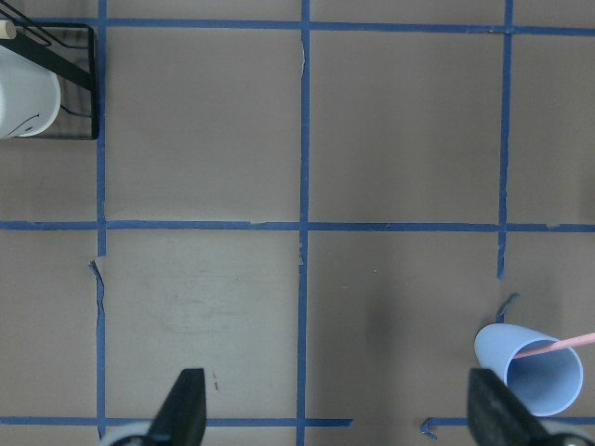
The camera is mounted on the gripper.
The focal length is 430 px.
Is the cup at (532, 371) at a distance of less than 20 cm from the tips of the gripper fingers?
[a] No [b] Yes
a
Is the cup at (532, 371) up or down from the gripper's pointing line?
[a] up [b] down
b
